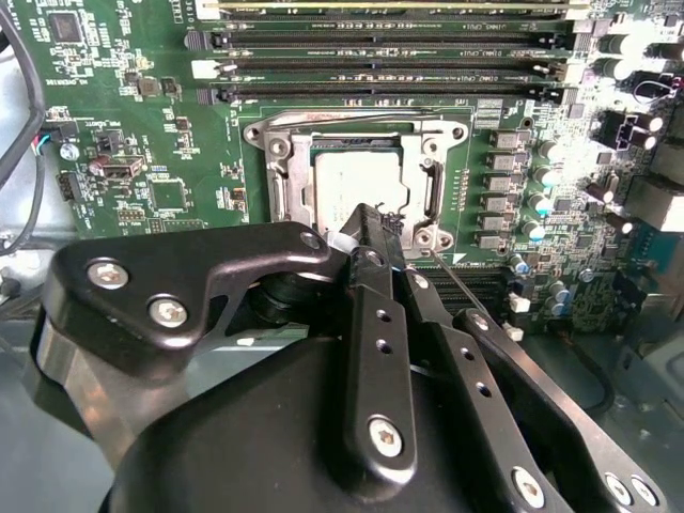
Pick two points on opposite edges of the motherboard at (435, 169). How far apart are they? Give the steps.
Physical size ≈ 28.4 cm
Edges: (59, 169), (648, 169)
Apparent size = 648 - 59 = 589 px
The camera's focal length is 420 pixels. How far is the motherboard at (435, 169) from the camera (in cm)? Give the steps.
Depth = focal length × physical size / apparent size = 420 × 28.4 / 589 = 20.3 cm
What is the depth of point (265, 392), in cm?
7.2
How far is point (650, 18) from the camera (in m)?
0.174
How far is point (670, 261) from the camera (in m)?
0.213
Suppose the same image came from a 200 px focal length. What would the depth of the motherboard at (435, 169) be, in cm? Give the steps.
Depth = focal length × physical size / apparent size = 200 × 28.4 / 589 = 9.6 cm
